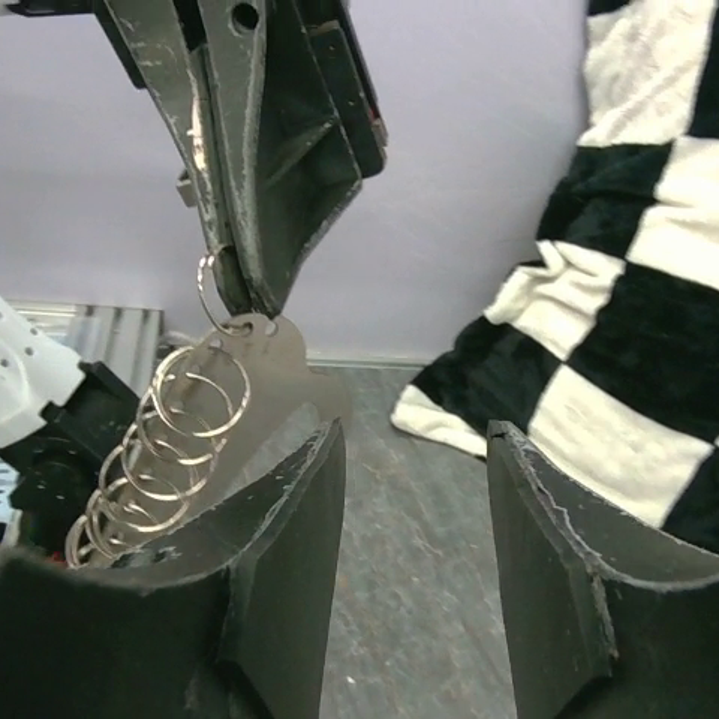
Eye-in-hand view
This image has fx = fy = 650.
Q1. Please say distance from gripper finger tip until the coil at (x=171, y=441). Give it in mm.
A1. Approximately 64 mm.

